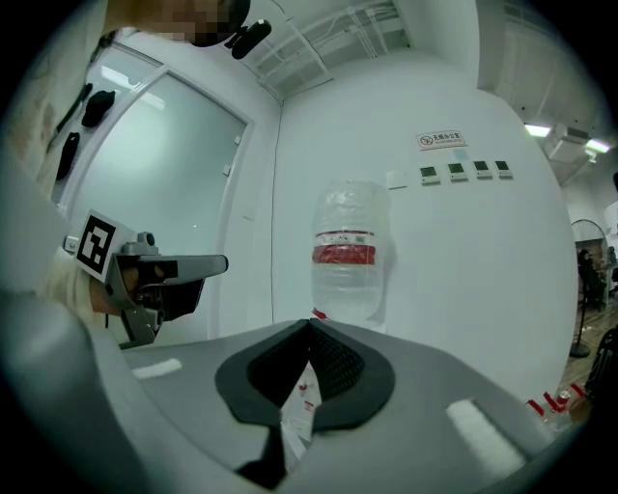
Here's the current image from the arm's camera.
Comparing how far the spot at x=190, y=187 and the spot at x=225, y=150 are from the camera, the farther is the spot at x=225, y=150.
The camera is separated from the spot at x=281, y=241 by 0.901 metres.
Of the spot at x=228, y=306 and the spot at x=384, y=195, the one sitting further away is the spot at x=228, y=306.
Between the spot at x=184, y=254 and the spot at x=394, y=247, the one that lies farther from the camera is the spot at x=184, y=254.
